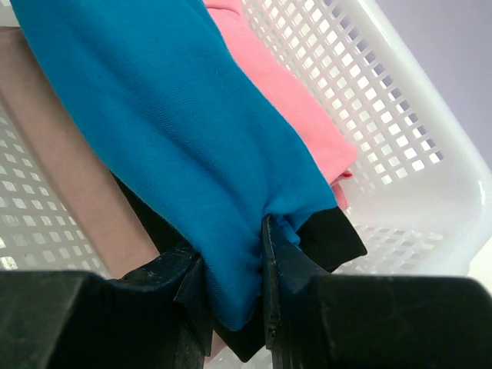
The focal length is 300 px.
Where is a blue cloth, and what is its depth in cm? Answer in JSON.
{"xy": [144, 73], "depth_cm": 10.5}
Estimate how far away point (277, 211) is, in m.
0.128
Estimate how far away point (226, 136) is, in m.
0.112
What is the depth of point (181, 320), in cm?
7.0
